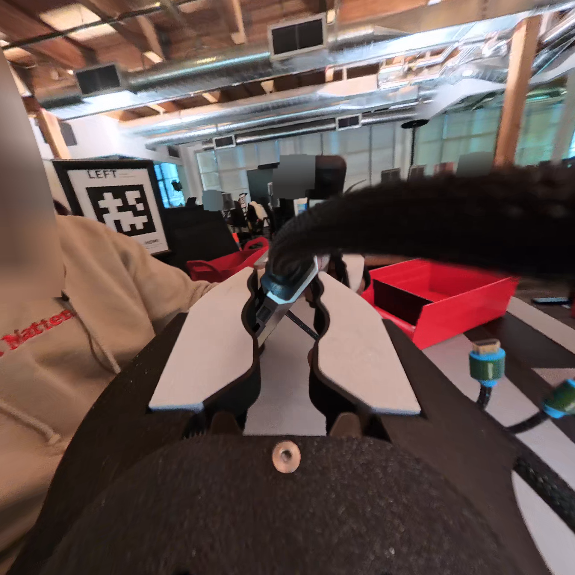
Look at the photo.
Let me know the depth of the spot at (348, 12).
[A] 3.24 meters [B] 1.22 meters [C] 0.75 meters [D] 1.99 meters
[A] 3.24 meters
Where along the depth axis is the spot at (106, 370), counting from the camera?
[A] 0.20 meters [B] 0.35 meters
[B] 0.35 meters
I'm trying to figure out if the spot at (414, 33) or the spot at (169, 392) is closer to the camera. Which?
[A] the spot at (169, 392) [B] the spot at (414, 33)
[A] the spot at (169, 392)
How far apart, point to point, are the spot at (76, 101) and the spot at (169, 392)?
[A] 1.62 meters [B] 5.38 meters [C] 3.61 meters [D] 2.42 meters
[B] 5.38 meters
